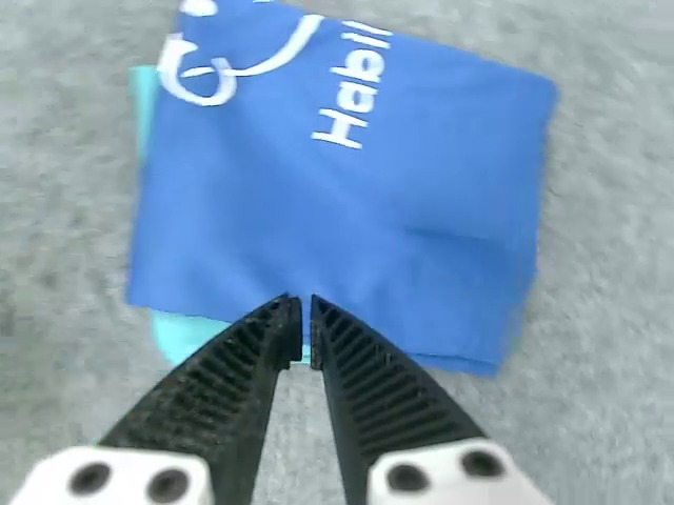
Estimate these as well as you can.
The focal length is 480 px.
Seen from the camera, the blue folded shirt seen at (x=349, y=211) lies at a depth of 23 centimeters.
